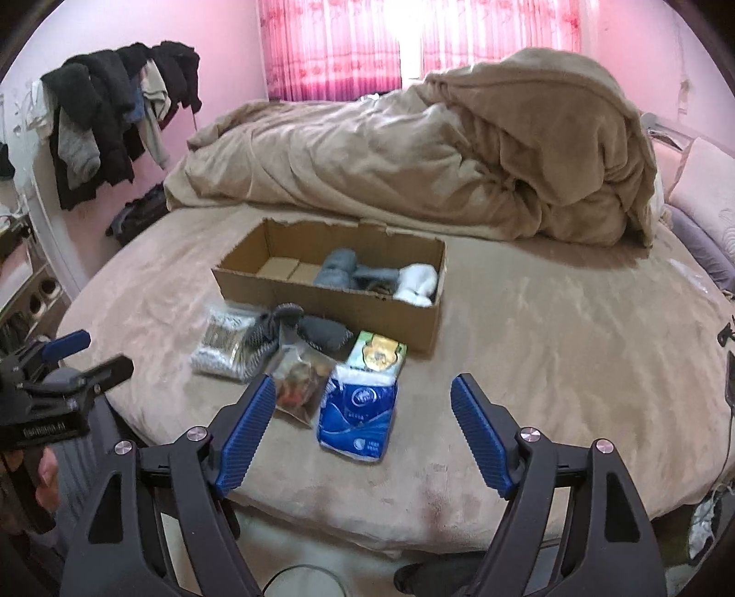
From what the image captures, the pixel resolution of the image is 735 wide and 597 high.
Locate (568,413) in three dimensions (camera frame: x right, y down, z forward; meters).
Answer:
(0.206, 0.113, 0.213)

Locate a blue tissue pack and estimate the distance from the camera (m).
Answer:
[359, 416], 0.213 m

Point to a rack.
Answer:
[115, 115]

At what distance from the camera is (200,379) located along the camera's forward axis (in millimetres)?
269

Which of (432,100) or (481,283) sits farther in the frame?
(432,100)

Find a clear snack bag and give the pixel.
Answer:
[301, 384]

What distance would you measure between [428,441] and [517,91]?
0.46m

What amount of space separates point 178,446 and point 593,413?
339 millimetres

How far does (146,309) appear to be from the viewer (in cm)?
35.4

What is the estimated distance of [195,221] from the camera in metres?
0.58

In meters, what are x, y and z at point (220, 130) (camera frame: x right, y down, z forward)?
(-0.413, -0.496, 0.634)

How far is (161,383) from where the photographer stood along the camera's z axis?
0.26 meters

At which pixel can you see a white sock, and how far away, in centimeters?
(418,283), 30.8 centimeters

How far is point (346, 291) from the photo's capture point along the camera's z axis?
0.827ft

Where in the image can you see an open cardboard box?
(322, 301)

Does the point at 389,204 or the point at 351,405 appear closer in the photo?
the point at 351,405

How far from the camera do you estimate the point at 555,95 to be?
0.24 metres

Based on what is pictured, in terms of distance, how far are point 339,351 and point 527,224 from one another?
406 mm

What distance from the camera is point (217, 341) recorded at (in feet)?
0.88

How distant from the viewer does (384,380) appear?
0.725 feet

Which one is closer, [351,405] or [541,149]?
[351,405]

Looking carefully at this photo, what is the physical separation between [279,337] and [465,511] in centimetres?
22.7

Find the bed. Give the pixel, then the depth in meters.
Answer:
[551,345], 0.277 meters
